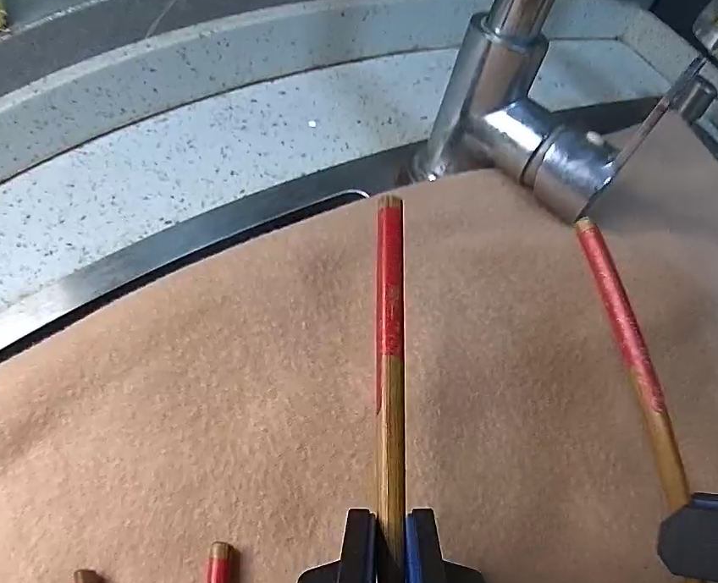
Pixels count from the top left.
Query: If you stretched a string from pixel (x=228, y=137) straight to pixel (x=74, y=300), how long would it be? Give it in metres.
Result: 0.127 m
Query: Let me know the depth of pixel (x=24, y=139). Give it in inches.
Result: 9.5 in
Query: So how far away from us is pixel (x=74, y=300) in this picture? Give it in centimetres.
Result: 21.3 cm
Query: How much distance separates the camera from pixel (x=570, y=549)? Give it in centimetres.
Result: 14.2 cm
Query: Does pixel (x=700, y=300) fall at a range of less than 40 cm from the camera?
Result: yes
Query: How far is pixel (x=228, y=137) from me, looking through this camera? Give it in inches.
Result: 11.2 in
